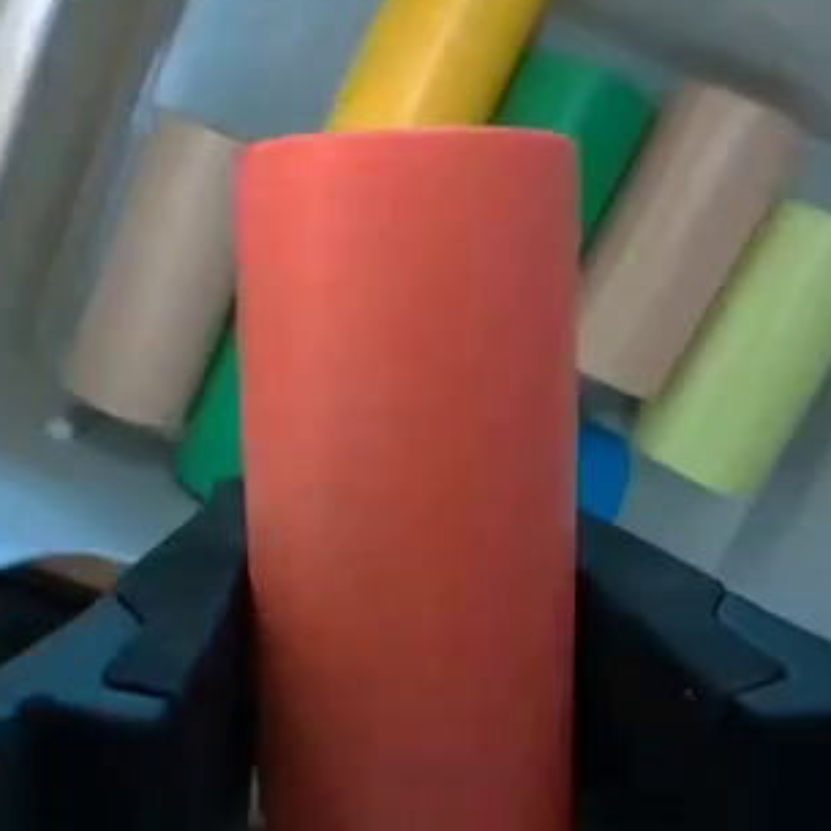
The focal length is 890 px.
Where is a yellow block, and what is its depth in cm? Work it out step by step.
Position in the image: (464, 4)
Edge pixels: (375, 21), (506, 82)
Span in pixels = sqrt((506 - 375)^2 + (82 - 21)^2) = 145 px
Actual span: about 2.8 cm
Distance = focal length * actual span / span in pixels = 890 * 2.8 / 145 = 17.2 cm
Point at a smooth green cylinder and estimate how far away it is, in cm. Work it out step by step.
Position in the image: (717, 426)
Edge pixels: (713, 314), (821, 378)
Span in pixels = sqrt((821 - 713)^2 + (378 - 314)^2) = 126 px
Actual span: about 2.7 cm
Distance = focal length * actual span / span in pixels = 890 * 2.7 / 126 = 19.1 cm
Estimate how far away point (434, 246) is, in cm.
6.6
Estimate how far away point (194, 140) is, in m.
0.170
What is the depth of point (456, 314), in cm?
6.6
